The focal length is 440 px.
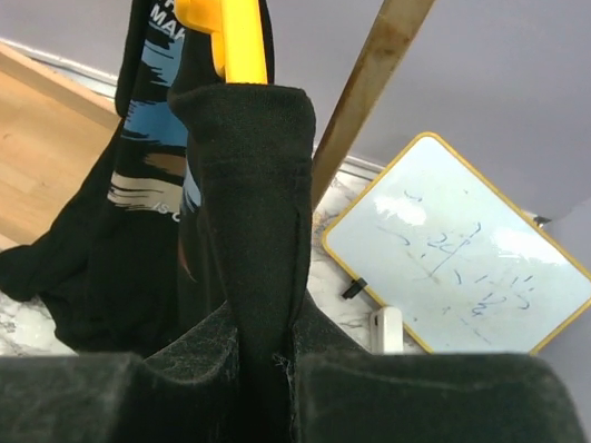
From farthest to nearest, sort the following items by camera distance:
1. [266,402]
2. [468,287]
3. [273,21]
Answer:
[468,287], [273,21], [266,402]

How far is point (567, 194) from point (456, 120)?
23.4 cm

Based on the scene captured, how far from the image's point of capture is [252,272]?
0.335 ft

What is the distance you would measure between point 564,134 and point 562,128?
0.042ft

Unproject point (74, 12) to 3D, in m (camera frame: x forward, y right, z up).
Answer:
(0.588, -0.301, 0.284)

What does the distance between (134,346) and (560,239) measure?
66.0 cm

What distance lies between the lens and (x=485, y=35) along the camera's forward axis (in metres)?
0.476

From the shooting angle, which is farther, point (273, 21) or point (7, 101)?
point (7, 101)

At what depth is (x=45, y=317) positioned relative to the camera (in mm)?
521

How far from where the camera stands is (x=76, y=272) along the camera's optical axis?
1.627 feet

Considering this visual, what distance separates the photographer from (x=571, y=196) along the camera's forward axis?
2.215ft

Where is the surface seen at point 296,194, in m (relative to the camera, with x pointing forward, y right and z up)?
(0.106, 0.000, 0.007)

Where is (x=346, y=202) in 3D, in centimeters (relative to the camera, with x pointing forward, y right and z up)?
(67.2, 7.8, 3.0)

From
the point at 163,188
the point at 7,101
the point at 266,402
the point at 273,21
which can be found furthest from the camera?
the point at 7,101

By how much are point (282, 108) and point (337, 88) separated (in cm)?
52.5

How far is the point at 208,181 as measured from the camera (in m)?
0.104

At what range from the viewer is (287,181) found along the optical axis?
104 mm

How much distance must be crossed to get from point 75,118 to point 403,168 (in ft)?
1.538

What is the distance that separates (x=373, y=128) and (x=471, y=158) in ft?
0.509

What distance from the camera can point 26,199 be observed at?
0.565 metres

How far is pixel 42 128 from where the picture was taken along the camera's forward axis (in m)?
0.609

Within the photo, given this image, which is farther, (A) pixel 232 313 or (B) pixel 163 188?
(B) pixel 163 188
